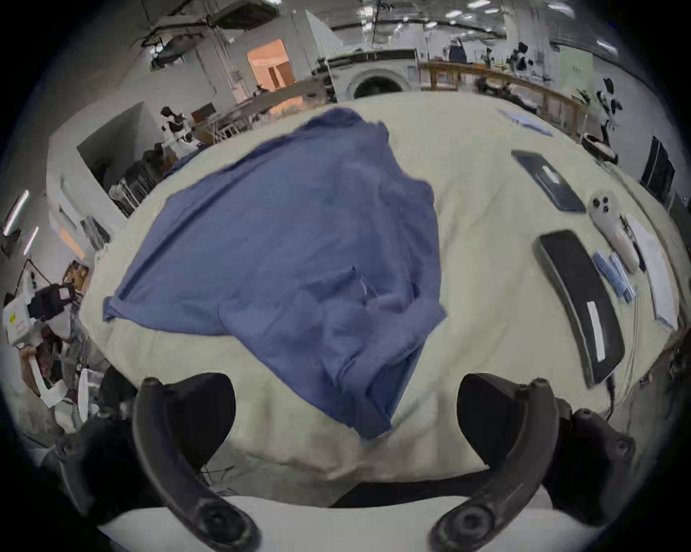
Operator: camera to point (429, 221) distance pls
A) 0.18 metres
B) 0.09 metres
Robot: A)
Operator: Between point (198, 177) and point (502, 279), what's closest to the camera?
A) point (502, 279)
B) point (198, 177)
Robot: A)
Operator: Let me check the distance from point (192, 333) to point (364, 214).
A) 0.37 metres
B) 0.23 metres
Robot: B)
Operator: How far is it from point (429, 221) over to point (451, 321)?
A) 0.10 metres
B) 0.39 metres
C) 0.25 metres
D) 0.16 metres
Robot: A)
